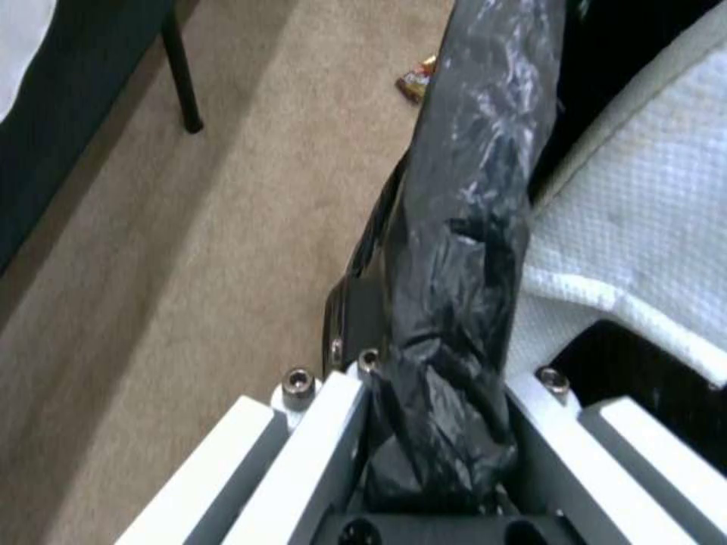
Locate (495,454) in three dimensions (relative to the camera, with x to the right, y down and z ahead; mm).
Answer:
(26, 27, 72)

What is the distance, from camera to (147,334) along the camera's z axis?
0.485 meters

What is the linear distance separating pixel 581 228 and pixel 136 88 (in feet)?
2.264

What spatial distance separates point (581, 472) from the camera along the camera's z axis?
6.5 cm

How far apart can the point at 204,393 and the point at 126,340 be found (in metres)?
0.116

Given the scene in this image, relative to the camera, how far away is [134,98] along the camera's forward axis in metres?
0.602

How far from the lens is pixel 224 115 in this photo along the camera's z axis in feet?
2.052

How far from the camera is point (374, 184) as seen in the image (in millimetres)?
636

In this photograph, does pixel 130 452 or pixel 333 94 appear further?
pixel 333 94

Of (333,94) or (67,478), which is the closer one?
(67,478)

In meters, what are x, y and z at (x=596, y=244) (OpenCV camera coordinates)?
(0.090, -0.007, 0.145)

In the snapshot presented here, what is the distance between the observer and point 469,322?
0.251ft

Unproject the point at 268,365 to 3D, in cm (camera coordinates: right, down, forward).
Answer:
(-13.0, 9.8, 50.1)

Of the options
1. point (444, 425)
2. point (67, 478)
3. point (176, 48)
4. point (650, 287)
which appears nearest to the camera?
point (444, 425)

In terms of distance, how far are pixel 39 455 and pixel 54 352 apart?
0.091 m

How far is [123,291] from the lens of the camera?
497 mm

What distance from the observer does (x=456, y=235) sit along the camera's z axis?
0.080m

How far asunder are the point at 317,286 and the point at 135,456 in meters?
0.276

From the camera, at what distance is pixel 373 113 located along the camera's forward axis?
2.266ft

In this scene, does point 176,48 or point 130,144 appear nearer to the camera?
point 176,48

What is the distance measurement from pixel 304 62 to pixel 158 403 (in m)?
0.504

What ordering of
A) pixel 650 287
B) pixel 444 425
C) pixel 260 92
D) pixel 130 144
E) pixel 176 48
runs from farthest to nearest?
pixel 260 92 → pixel 130 144 → pixel 176 48 → pixel 650 287 → pixel 444 425

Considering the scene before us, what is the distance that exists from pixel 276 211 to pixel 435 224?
528mm
